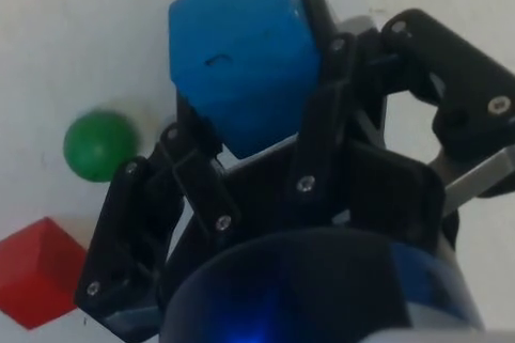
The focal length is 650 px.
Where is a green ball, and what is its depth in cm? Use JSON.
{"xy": [102, 139], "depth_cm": 37.6}
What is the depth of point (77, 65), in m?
0.382
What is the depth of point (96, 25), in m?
0.366
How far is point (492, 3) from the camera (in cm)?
35.8
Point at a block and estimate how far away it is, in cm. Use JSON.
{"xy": [35, 267], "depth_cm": 42.7}
